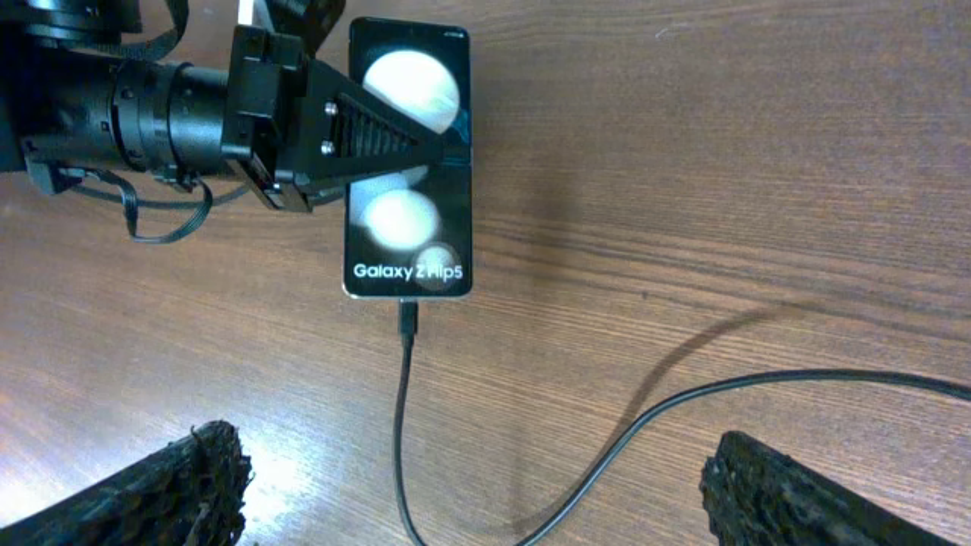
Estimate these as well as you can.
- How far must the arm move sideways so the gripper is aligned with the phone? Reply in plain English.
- The left-right offset of the phone with respect to the end effector is 4.1 cm left.
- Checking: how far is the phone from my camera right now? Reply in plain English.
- The distance from the camera to the phone comes out to 27.4 cm.
